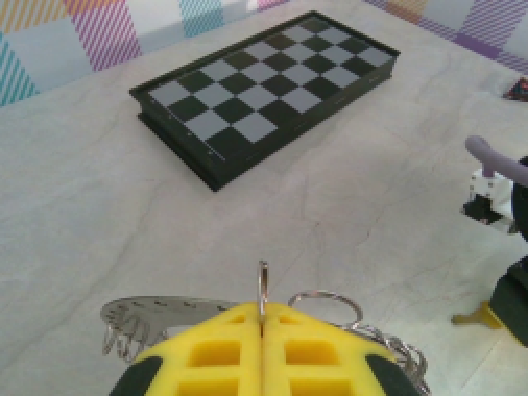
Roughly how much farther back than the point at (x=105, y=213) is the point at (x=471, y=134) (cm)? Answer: By about 8.8 cm.
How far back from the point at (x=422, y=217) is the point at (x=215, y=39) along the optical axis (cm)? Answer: That's about 21.8 cm.
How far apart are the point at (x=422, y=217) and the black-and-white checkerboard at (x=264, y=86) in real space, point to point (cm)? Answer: Best guess: 25.3 cm.
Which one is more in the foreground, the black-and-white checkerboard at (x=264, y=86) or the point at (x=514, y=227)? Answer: That would be the point at (x=514, y=227).
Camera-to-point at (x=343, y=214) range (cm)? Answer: Roughly 35.9 cm.
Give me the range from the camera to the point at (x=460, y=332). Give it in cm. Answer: 28.7 cm.
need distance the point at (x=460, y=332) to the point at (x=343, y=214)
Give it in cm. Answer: Around 15.2 cm.
